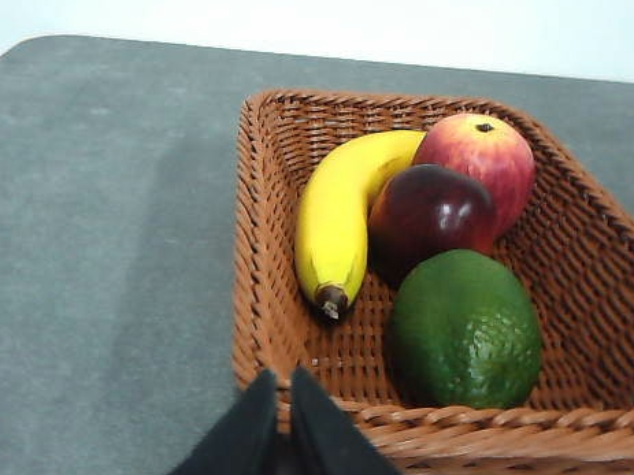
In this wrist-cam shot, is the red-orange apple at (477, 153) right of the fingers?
yes
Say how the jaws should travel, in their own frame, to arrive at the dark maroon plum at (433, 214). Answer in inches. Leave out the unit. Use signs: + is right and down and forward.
+2.8, +0.9, +7.0
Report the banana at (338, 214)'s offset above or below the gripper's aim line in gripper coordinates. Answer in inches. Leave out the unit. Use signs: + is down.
+1.1
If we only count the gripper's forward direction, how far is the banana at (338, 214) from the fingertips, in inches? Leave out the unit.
7.5
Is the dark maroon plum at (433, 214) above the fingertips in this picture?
yes
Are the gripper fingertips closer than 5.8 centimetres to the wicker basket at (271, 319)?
no
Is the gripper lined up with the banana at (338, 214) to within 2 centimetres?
no
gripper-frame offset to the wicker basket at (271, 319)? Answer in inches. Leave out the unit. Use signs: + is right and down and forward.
-0.2, +1.6, +4.1
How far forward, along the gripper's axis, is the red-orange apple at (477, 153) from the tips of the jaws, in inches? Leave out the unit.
8.9
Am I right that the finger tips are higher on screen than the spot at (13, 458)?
yes
